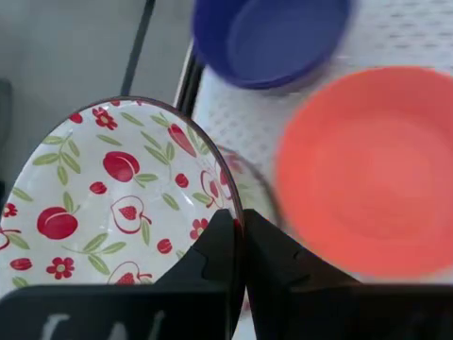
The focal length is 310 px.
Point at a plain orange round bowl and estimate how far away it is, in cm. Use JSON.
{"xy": [394, 164], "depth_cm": 21.1}
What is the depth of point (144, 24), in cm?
182.2
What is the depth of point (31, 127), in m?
2.164
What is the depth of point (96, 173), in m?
0.151
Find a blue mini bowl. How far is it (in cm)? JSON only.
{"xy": [266, 41], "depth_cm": 26.7}
